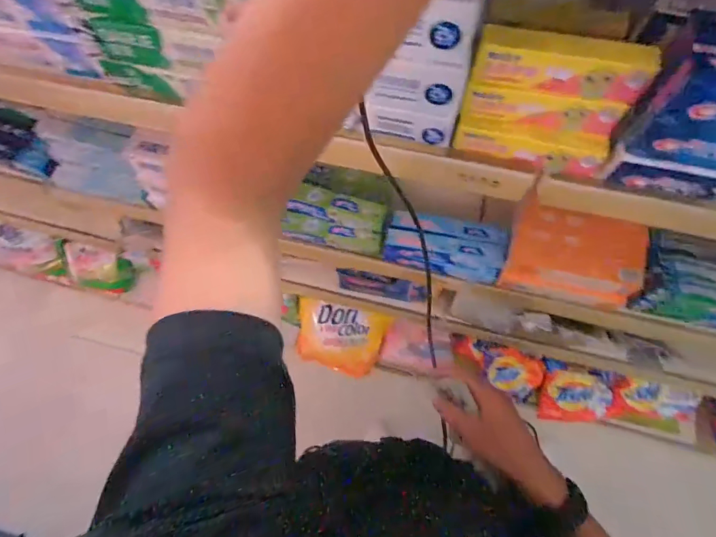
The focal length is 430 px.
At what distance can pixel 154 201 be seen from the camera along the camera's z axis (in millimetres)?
958

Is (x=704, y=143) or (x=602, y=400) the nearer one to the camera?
(x=704, y=143)

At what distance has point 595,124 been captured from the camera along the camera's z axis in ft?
1.369

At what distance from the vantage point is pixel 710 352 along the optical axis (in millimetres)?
983

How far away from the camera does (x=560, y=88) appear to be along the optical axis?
15.61 inches

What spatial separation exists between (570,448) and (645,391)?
11.14 inches

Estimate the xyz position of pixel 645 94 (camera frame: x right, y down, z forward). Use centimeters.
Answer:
(24.9, -15.1, 37.5)

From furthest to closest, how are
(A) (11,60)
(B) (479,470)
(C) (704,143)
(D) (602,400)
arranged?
(D) (602,400) → (A) (11,60) → (B) (479,470) → (C) (704,143)

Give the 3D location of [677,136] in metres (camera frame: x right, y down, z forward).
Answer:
(0.281, -0.117, 0.381)

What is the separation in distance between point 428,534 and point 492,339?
35.53 inches

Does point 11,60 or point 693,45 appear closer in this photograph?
point 693,45

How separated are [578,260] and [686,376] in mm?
600

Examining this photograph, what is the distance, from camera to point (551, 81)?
39.3 cm

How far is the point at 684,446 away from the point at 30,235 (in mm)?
2208

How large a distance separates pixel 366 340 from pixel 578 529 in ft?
3.082

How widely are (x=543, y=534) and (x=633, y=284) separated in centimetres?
45.7

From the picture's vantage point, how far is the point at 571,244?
2.344 ft

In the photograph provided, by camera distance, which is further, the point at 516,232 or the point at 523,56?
the point at 516,232

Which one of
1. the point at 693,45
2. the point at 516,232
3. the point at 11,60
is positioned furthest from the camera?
the point at 516,232

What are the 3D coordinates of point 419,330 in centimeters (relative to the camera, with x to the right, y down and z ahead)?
(19.7, 20.1, 138.6)

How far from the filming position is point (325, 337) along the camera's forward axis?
1.346 metres

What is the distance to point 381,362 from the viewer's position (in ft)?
4.628

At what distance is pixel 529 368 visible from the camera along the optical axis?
1.302 metres
